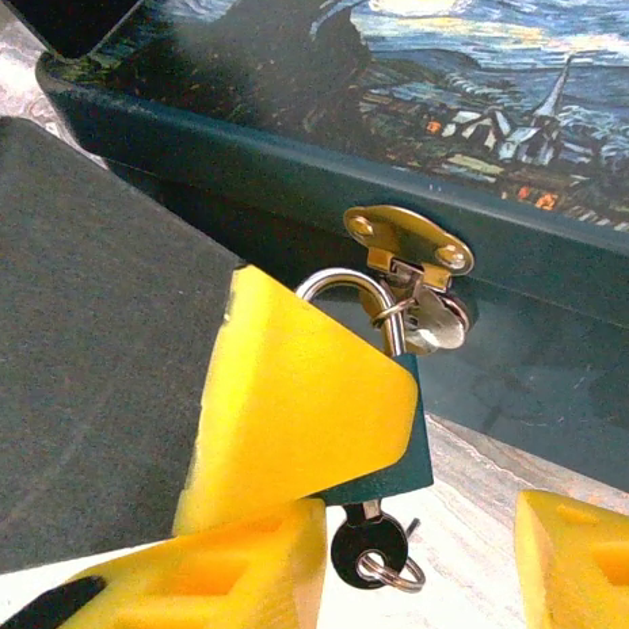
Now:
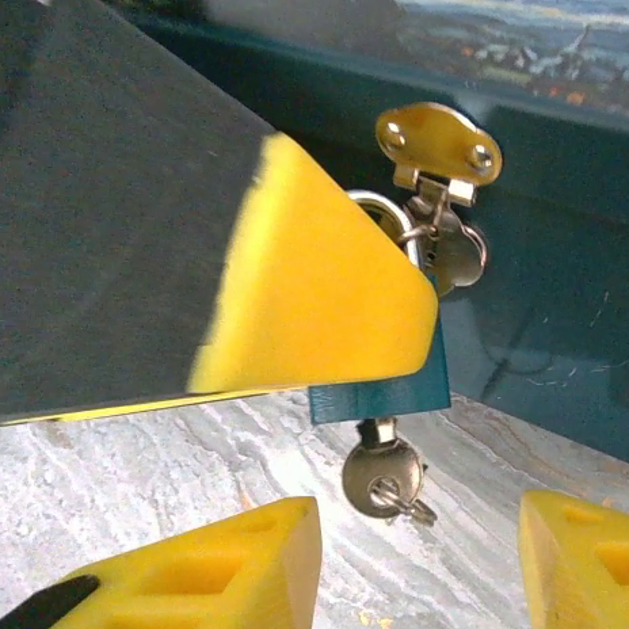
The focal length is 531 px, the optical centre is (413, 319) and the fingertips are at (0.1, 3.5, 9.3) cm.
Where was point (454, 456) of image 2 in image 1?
[439, 455]
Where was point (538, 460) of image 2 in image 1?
[523, 458]
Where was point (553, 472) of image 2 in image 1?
[538, 471]
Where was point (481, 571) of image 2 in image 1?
[467, 570]
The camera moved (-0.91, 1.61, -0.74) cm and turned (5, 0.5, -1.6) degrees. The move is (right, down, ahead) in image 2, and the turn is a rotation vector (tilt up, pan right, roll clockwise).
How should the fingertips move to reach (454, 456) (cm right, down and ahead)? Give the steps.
Match in image 1: (439, 455)
Lens distortion: small
With the camera's turn undone = (439, 455) rotated by (-5, -0.5, 1.6) degrees = (430, 506)
Shift in y = 506 - 456 = 50 px
Pixels from centre = 506 - 319 = 187 px
Depth = (focal length × move down - pixels from centre × move ahead) / shift = (531 × 1.61 - 187 × (-0.74)) / 50 = (854.91 - (-138.38)) / 50 = 993.29 / 50 = 19.9 cm
Right of the camera = (x - centre x) × depth / focal length = (454 - 413) × 19.9 / 531 = 1.5 cm
Down from the camera = (y - centre y) × depth / focal length = (456 - 319) × 19.9 / 531 = 5.1 cm
Offset = (right, down, depth) - fingertips = (1.5, 5.1, 19.9) - (0.1, 3.5, 9.3) = (1.4, 1.6, 10.6) cm
Would closing now pinch that exact spot? no
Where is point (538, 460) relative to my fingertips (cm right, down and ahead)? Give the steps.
Match in image 1: (523, 458)
Lens distortion: small
With the camera's turn undone = (523, 458) rotated by (-5, -0.5, 1.6) degrees = (516, 512)
Shift in y = 512 - 460 = 52 px
Pixels from centre = 512 - 319 = 193 px
Depth = (focal length × move down - pixels from centre × move ahead) / shift = (531 × 1.61 - 193 × (-0.74)) / 52 = (854.91 - (-142.82)) / 52 = 997.73 / 52 = 19.2 cm
Right of the camera = (x - centre x) × depth / focal length = (538 - 413) × 19.2 / 531 = 4.5 cm
Down from the camera = (y - centre y) × depth / focal length = (460 - 319) × 19.2 / 531 = 5.1 cm
Offset = (right, down, depth) - fingertips = (4.5, 5.1, 19.2) - (0.1, 3.5, 9.3) = (4.4, 1.6, 9.9) cm
Would closing now pinch that exact spot? no
